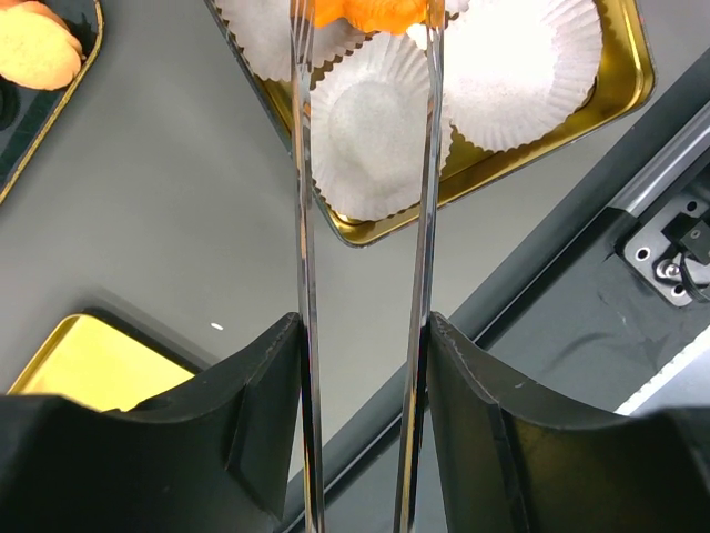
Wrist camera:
Taking the point where the gripper's fingers meet when closed as the origin, give the x, y, z location of the white paper cup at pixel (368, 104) in millimetres along the camera axes, x right, y up, z backward.
=> (4, 107, -86)
In millimetres, how far is the orange cookie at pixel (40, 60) from the fingertips along x, y and z, given camera axes x right, y up, z backward? Positive values mean it lies in that axis's positive direction from the fingertips.
=> (-157, 120, -60)
